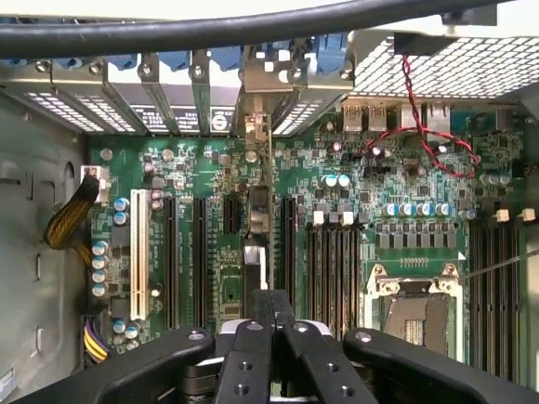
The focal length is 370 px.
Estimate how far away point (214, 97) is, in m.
0.169
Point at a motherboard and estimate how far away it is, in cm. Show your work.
Location: (370, 233)
Endpoints: (91, 218), (522, 243)
Size in the image = sqrt((522 - 91)^2 + (243 - 218)^2) = 432 px
Real size: about 31.6 cm
Depth = focal length * real size / size in the image = 370 * 31.6 / 432 = 27.1 cm
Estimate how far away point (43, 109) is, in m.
0.179
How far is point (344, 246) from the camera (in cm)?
26.0
